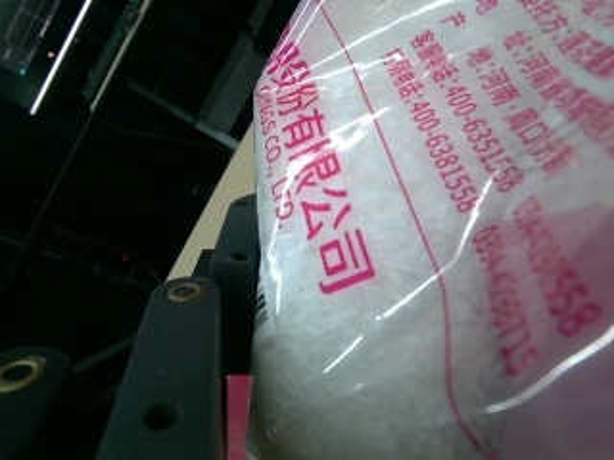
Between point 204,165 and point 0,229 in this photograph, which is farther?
point 204,165

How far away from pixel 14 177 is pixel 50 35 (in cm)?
51.8

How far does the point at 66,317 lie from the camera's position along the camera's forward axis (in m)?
1.283

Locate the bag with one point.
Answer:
[469,238]

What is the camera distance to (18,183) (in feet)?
4.843

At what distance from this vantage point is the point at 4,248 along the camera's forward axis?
4.467 feet

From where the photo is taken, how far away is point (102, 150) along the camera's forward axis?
150.9cm

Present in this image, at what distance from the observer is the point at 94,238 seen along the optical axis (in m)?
1.767

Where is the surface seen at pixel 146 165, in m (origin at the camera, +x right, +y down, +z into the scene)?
(-0.651, -0.261, 1.678)

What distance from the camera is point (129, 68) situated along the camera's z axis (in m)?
1.042

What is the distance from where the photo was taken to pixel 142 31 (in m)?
1.025

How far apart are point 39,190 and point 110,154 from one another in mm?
288

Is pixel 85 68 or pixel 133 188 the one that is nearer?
pixel 85 68

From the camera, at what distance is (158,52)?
1490 millimetres

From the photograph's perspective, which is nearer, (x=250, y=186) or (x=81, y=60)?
(x=250, y=186)

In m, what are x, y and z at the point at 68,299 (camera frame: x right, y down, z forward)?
(-0.747, 0.219, 1.282)

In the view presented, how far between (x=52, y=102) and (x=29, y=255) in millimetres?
579

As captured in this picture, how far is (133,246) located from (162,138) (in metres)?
0.552
